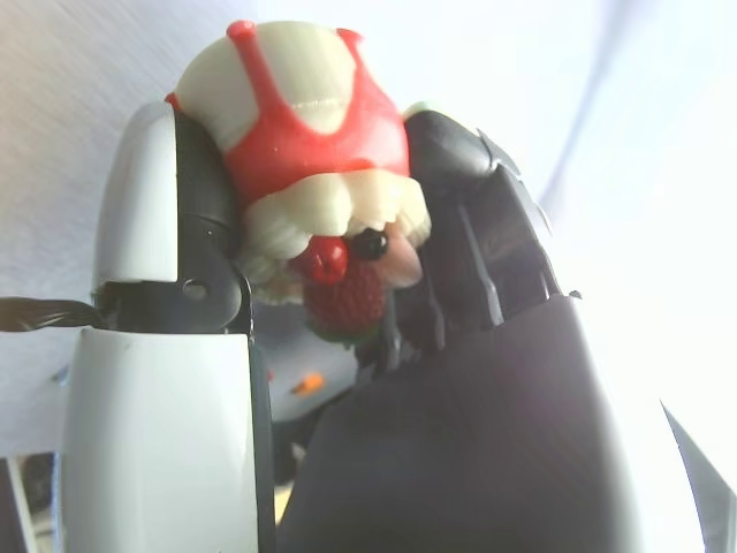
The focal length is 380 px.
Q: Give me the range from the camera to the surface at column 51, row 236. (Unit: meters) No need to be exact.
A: Approx. 0.17 m.
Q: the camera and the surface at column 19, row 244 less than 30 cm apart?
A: Yes.
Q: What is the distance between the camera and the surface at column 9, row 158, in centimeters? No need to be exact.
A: Approx. 13 cm.
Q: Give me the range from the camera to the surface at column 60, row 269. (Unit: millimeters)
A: Approx. 190 mm.
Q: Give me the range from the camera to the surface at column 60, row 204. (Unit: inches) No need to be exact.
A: Approx. 6 in.
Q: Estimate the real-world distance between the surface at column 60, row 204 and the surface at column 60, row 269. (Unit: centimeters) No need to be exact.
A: Approx. 5 cm.
